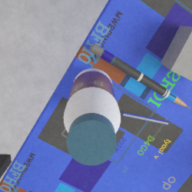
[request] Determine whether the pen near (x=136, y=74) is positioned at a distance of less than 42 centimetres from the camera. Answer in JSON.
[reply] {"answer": true}
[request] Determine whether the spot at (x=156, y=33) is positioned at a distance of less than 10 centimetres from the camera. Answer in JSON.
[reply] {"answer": false}
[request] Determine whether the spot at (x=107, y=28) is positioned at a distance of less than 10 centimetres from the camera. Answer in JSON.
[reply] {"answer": false}
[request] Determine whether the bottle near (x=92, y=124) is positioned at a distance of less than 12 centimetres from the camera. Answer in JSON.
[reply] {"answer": false}
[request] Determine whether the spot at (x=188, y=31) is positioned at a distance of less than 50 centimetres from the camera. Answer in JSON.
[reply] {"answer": true}
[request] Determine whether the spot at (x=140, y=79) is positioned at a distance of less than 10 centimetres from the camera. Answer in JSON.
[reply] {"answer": false}
